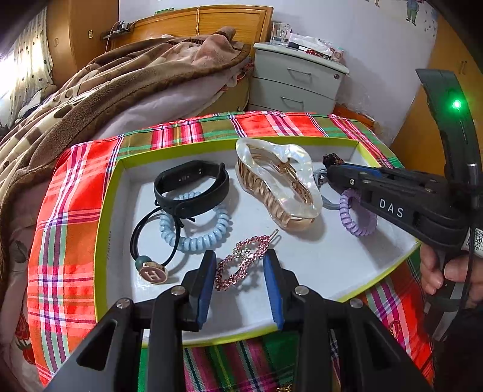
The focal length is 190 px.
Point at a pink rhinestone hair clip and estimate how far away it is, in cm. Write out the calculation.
Position in the image: (242, 252)
Endpoints: (234, 247), (251, 263)
Apparent span = √((251 - 234)² + (263 - 247)²) = 23 px
Actual span ≈ 1.7 cm
Depth = focal length · actual span / apparent span = 190 · 1.7 / 23 = 14.0 cm
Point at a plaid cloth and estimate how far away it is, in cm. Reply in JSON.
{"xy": [249, 362], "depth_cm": 9.0}
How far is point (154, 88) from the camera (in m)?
0.339
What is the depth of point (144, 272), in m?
0.105
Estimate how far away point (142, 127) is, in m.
0.344
